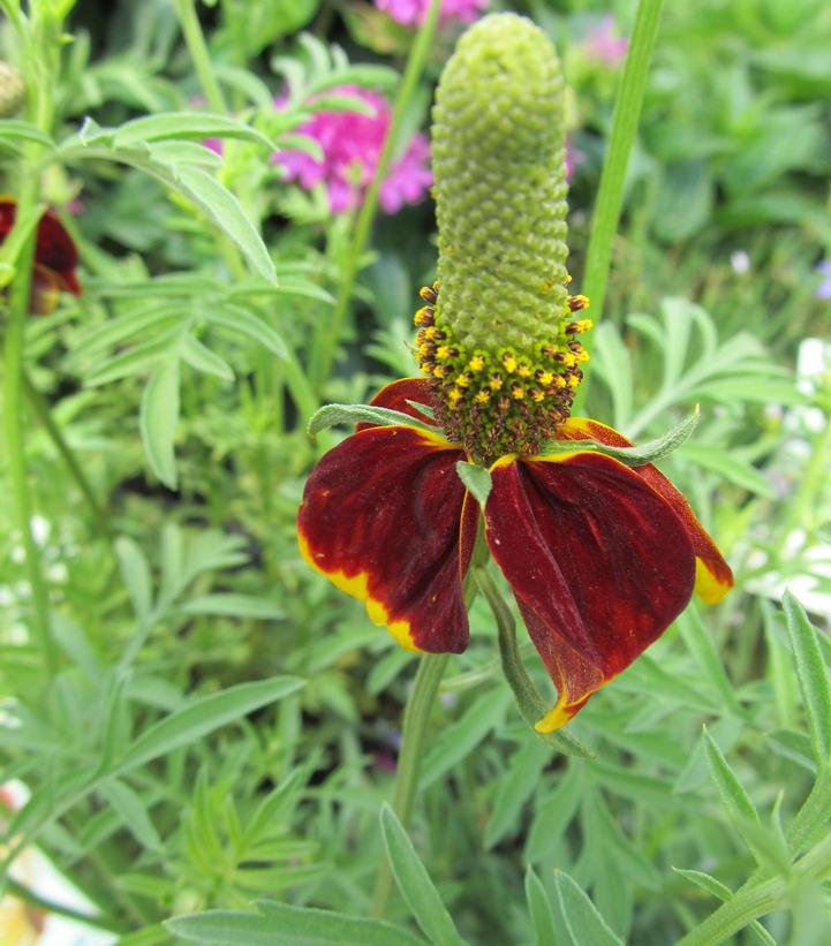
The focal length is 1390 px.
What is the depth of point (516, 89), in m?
0.103
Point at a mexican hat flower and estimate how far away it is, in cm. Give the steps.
Location: (506, 417)
Edge pixels: (477, 25), (541, 728)
Size in pixels = sqrt((541 - 477)^2 + (728 - 25)^2) = 706 px
Physical size ≈ 5.8 cm
Distance = focal length * physical size / size in pixels = 1390 * 5.8 / 706 = 11.4 cm
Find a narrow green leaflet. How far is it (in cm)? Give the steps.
Location: (204, 718)
Edge pixels: (114, 766), (294, 676)
Size in pixels = sqrt((294 - 114)^2 + (766 - 676)^2) = 201 px
Physical size ≈ 2.0 cm
Distance = focal length * physical size / size in pixels = 1390 * 2.0 / 201 = 13.8 cm
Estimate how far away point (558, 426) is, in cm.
12.4
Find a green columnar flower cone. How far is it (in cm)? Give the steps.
Location: (501, 246)
Edge pixels: (498, 456), (501, 14)
Size in pixels = sqrt((501 - 498)^2 + (456 - 14)^2) = 442 px
Physical size ≈ 3.6 cm
Distance = focal length * physical size / size in pixels = 1390 * 3.6 / 442 = 11.3 cm
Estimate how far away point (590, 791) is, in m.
0.161
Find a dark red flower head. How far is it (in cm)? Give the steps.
Location: (536, 534)
Edge pixels: (304, 496), (723, 592)
Size in pixels = sqrt((723 - 304)^2 + (592 - 496)^2) = 430 px
Physical size ≈ 3.6 cm
Distance = focal length * physical size / size in pixels = 1390 * 3.6 / 430 = 11.6 cm
